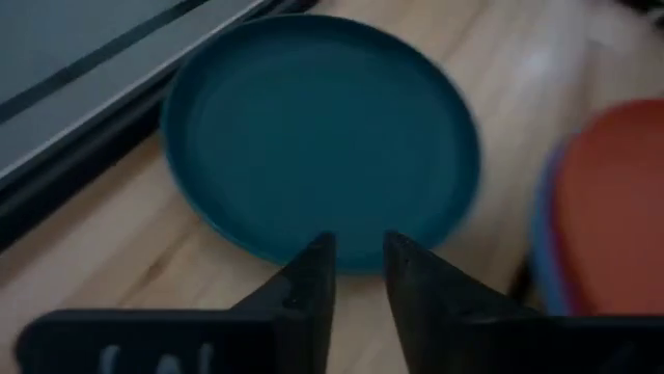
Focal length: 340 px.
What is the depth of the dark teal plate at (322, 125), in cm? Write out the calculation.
Real size ≈ 18.6 cm
Opposite edges: (160, 121), (479, 163)
Size in pixels = √((479 - 160)² + (163 - 121)²) = 322 px
Depth = focal length · real size / size in pixels = 340 · 18.6 / 322 = 19.6 cm
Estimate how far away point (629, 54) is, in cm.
35.0
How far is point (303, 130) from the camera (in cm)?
21.2
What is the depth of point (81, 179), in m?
0.171
